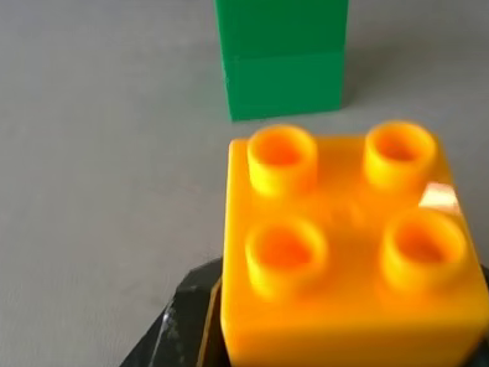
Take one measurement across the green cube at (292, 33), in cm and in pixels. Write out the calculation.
Actual size ~ 3.1 cm
Edge pixels: (219, 33), (346, 33)
Apparent size = 346 - 219 = 127 px
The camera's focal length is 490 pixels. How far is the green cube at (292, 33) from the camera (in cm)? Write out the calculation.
Depth = focal length * actual size / apparent size = 490 * 3.1 / 127 = 12.0 cm
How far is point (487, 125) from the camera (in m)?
0.131
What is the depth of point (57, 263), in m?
0.109
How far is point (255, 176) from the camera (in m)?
0.073
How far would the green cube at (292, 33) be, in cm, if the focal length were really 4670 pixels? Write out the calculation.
Depth = focal length * actual size / apparent size = 4670 * 3.1 / 127 = 114.0 cm
